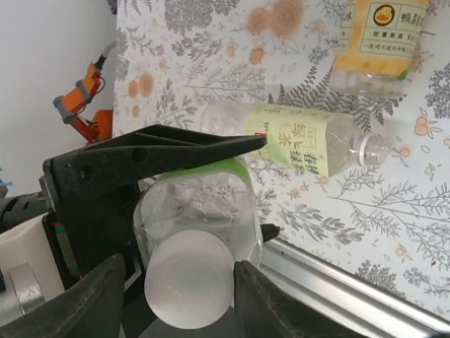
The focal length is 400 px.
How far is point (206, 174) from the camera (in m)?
0.191
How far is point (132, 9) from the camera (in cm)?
66.0
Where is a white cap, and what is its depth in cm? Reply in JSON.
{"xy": [191, 278], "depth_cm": 13.9}
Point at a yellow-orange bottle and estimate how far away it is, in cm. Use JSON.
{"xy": [381, 22], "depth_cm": 31.5}
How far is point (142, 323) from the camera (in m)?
0.214
